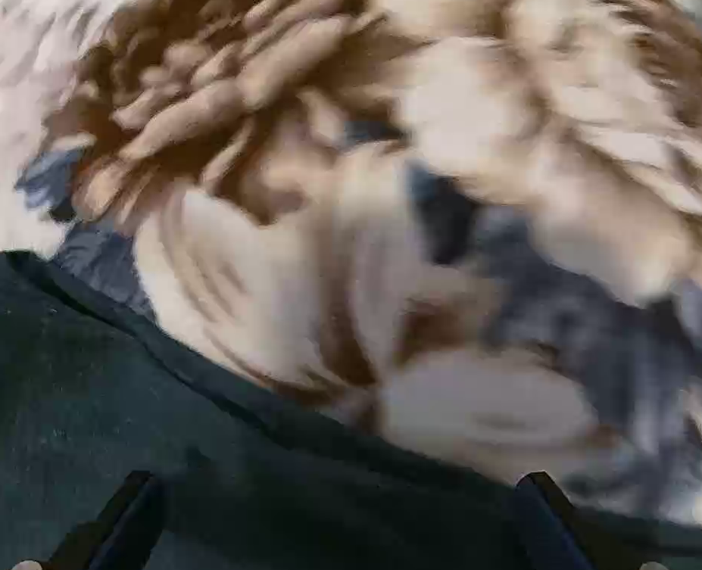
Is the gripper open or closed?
The gripper is open, with its two fingers wide apart.
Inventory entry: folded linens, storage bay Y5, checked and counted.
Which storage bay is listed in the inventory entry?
The storage bay listed is Y5.
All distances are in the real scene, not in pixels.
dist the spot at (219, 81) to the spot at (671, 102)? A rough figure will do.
184mm
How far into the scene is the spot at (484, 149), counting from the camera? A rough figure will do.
145mm
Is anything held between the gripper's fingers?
Nothing appears to be gripped
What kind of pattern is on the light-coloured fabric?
Large printed flowers
